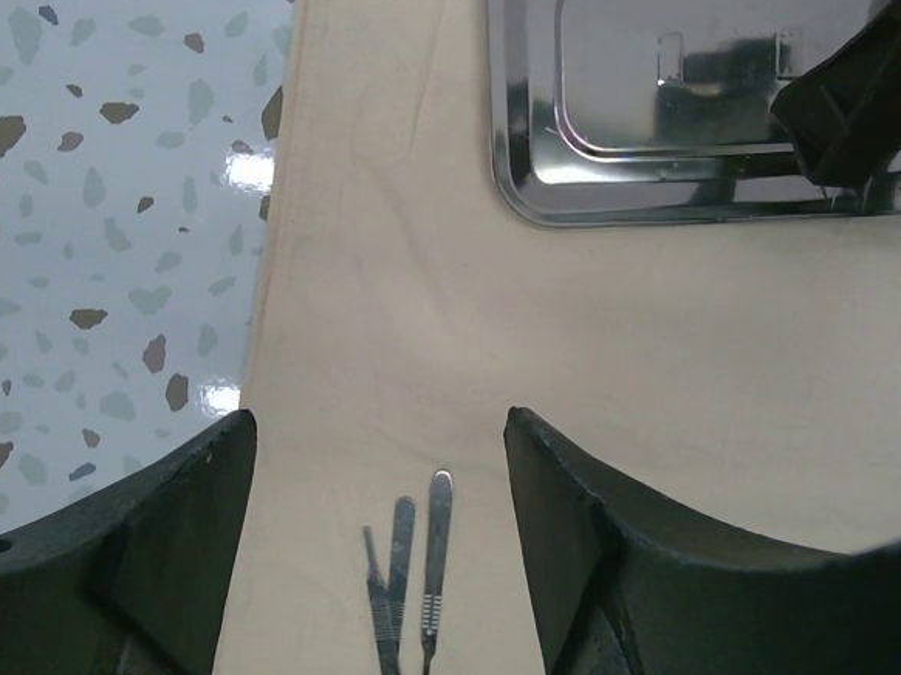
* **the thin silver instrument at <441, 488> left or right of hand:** Right.
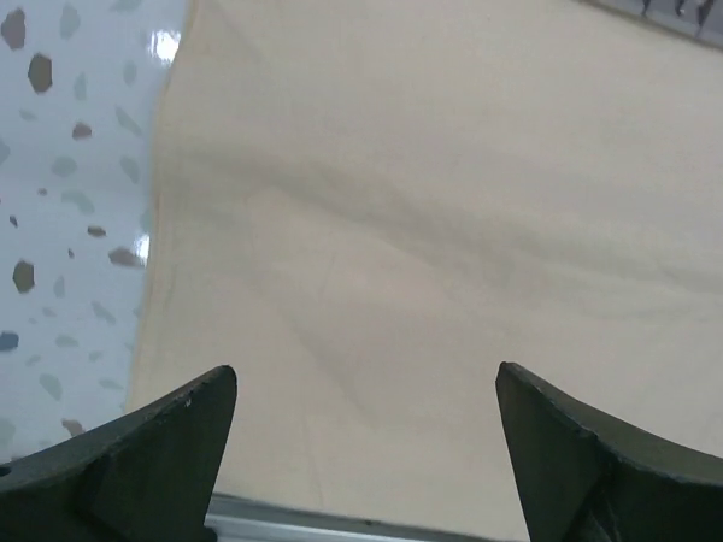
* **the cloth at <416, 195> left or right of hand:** Right.
